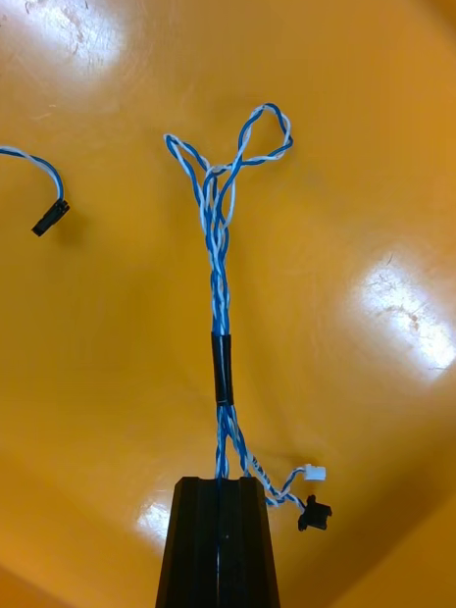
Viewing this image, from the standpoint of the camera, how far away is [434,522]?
0.161 metres

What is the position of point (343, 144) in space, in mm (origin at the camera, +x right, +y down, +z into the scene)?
(38, -53, 128)

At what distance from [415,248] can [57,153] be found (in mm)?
126

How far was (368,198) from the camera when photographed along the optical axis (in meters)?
0.132

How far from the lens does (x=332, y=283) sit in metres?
0.139

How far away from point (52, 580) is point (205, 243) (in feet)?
0.529

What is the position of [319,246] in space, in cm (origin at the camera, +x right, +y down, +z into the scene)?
(3.2, -2.0, 13.6)

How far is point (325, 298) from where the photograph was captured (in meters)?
0.141

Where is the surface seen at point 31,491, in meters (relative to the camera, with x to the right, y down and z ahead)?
(-0.080, 0.076, 0.155)

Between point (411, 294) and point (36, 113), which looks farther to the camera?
point (411, 294)

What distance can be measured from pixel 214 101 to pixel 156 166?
0.028 m

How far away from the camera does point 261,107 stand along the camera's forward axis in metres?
0.124

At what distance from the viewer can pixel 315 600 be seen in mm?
172

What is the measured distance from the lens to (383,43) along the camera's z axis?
121mm

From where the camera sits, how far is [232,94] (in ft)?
0.401

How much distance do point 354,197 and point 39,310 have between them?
0.383ft

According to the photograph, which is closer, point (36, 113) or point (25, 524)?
point (36, 113)

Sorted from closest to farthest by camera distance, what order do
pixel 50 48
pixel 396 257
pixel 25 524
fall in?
pixel 50 48 → pixel 396 257 → pixel 25 524

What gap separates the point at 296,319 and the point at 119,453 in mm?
87

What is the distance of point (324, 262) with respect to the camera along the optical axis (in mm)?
137

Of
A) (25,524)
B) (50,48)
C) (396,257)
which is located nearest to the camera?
(50,48)

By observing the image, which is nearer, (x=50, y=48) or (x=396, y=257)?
(x=50, y=48)

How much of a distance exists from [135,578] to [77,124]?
7.29 inches
